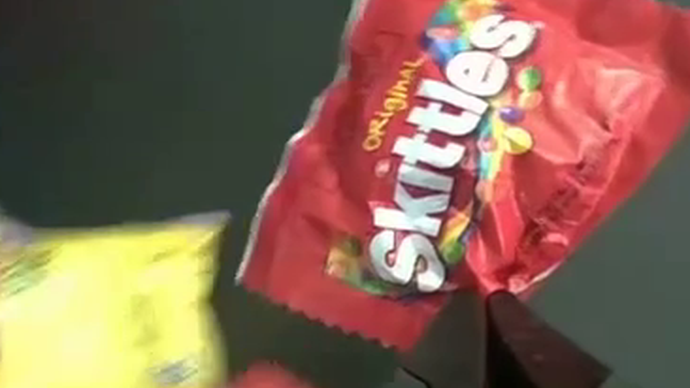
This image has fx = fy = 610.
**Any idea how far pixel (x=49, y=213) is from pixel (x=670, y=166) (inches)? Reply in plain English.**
From pixel (x=49, y=213) to pixel (x=670, y=166) it is 9.0in.

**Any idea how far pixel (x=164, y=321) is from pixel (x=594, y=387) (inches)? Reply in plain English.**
From pixel (x=164, y=321) to pixel (x=594, y=387) it is 6.1in.

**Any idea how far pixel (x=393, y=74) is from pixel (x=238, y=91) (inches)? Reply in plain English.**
From pixel (x=393, y=74) to pixel (x=238, y=91) it is 5.5in.

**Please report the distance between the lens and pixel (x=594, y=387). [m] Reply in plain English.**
Seen from the camera, pixel (x=594, y=387) lies at a depth of 0.066m.

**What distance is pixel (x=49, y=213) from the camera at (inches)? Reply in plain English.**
Measured from the camera, pixel (x=49, y=213) is 9.0in away.

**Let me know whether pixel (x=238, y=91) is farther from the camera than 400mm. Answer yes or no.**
No

